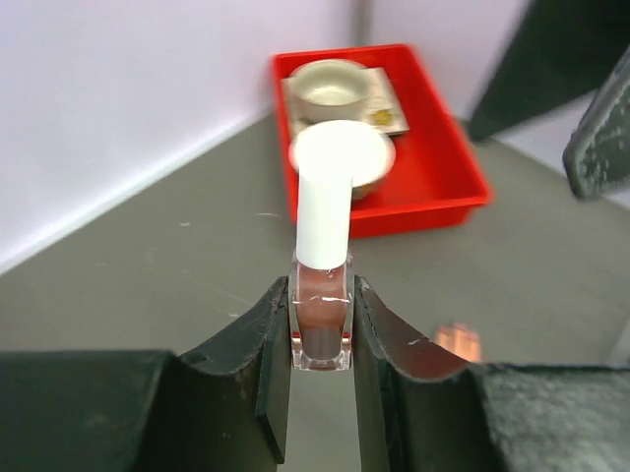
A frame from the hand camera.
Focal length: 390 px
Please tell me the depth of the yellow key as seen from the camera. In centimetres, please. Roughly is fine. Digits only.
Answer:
not in frame
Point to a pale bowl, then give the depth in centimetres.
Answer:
(333,82), 76 cm
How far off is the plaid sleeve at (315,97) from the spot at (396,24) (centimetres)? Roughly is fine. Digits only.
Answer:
plaid sleeve not found
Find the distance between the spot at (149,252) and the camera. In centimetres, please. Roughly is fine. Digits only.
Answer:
60
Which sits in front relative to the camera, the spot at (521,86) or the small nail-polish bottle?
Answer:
small nail-polish bottle
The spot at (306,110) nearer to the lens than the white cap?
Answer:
no
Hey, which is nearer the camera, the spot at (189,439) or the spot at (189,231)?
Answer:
spot at (189,439)
